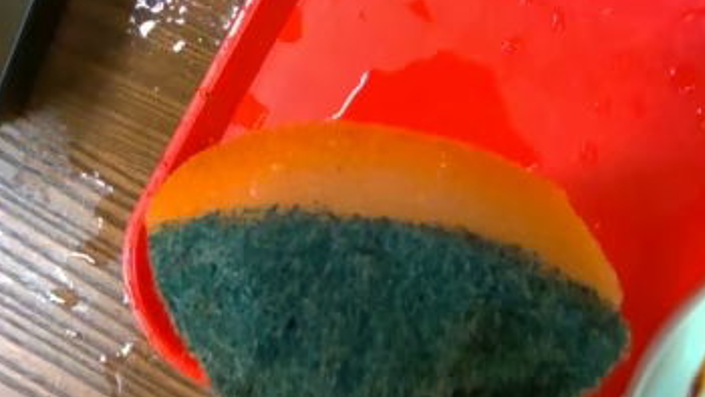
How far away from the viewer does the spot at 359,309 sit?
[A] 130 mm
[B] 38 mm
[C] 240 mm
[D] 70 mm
[D]
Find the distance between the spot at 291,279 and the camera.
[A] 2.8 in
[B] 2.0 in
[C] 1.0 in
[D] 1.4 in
[A]
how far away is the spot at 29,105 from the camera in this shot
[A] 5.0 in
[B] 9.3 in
[B]
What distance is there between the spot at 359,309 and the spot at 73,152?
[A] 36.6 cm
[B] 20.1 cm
[B]
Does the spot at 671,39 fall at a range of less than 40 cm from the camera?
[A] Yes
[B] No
[A]
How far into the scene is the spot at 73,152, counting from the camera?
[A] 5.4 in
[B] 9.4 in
[B]
